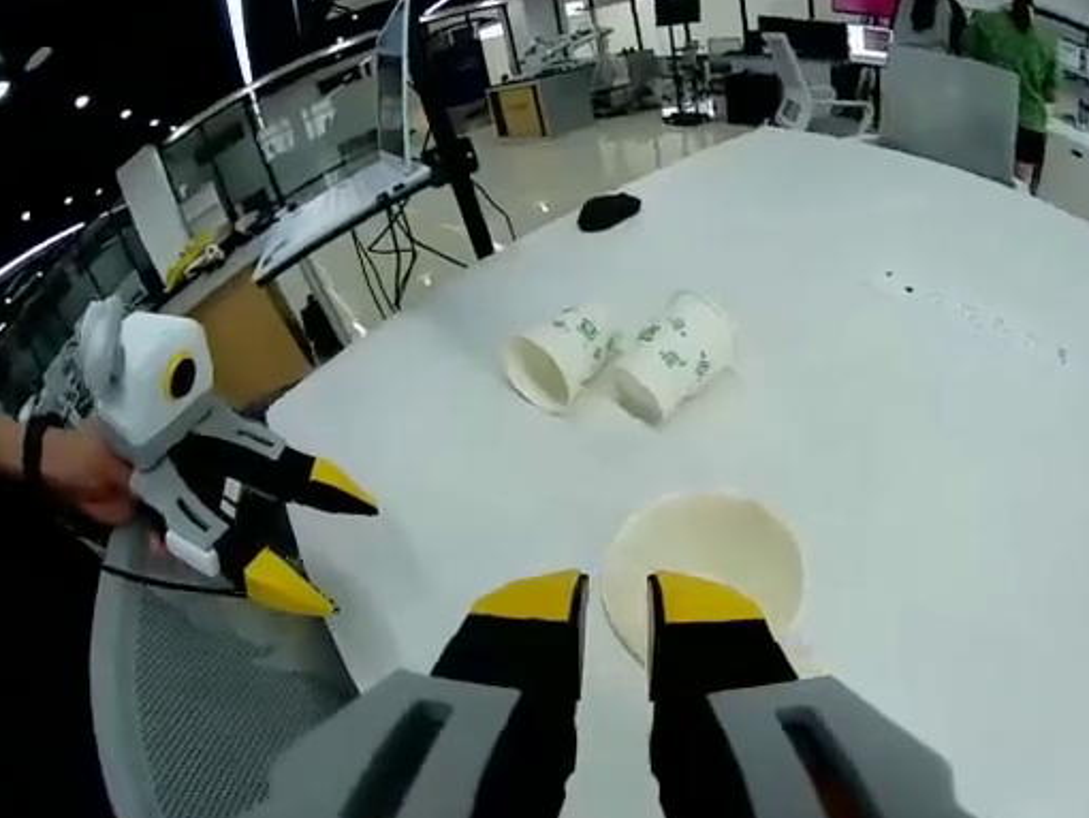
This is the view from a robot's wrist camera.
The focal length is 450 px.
Q1. What is the length of the white paper cup at column 556, row 357 at its widest or tallest, whichever is longer? Round it. Reply in plain English.
A1. About 10 centimetres.

Q2. Could a parallel gripper set to 12 centimetres close around the white paper cup at column 556, row 357?
A2. yes

